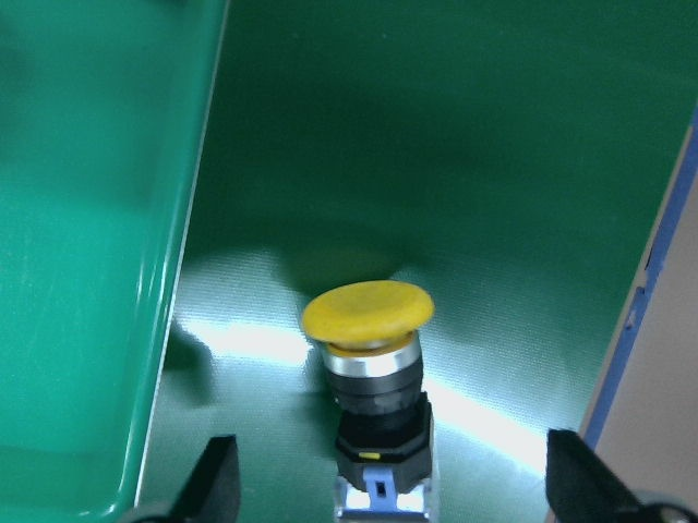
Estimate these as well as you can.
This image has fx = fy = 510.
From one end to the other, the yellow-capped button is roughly 1.6 in.
